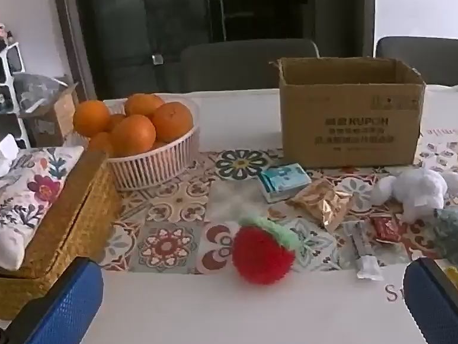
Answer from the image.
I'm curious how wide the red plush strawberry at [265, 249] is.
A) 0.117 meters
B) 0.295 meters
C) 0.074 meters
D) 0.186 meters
C
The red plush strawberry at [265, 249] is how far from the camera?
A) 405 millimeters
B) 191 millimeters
A
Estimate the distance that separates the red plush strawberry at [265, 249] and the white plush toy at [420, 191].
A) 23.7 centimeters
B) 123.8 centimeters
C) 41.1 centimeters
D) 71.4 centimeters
A
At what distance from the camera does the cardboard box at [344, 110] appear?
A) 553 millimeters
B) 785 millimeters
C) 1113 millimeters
A
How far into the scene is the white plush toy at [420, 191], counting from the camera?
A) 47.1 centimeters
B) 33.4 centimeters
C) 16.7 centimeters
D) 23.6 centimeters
A
